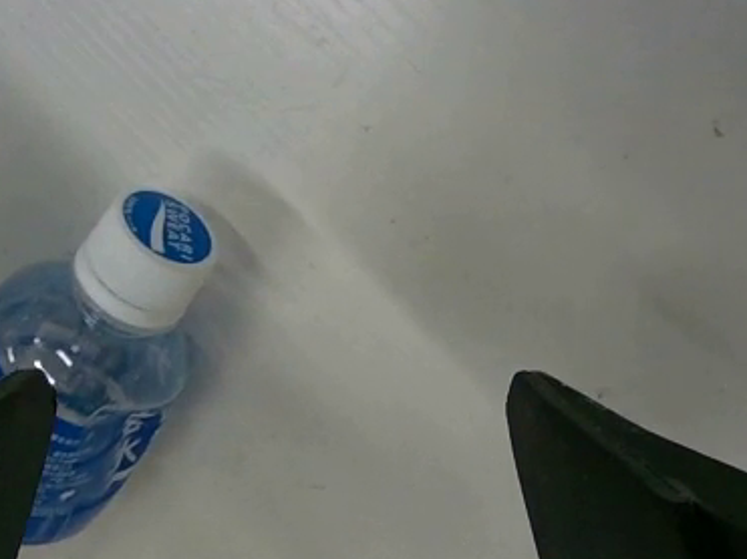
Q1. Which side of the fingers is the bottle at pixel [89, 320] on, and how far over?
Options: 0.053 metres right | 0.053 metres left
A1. 0.053 metres left

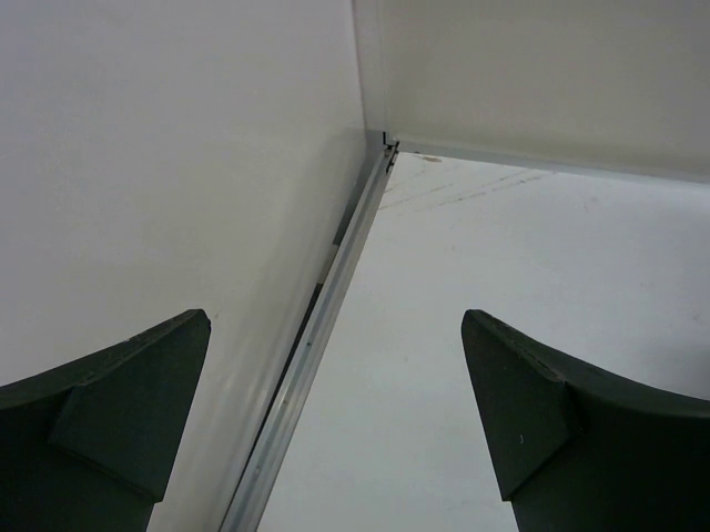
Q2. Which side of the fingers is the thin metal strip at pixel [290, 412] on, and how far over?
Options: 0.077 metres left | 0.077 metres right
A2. 0.077 metres left

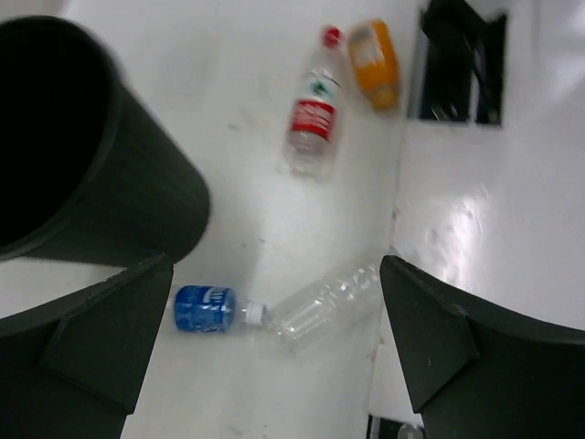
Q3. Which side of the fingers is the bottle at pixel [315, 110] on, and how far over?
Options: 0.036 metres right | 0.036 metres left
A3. 0.036 metres right

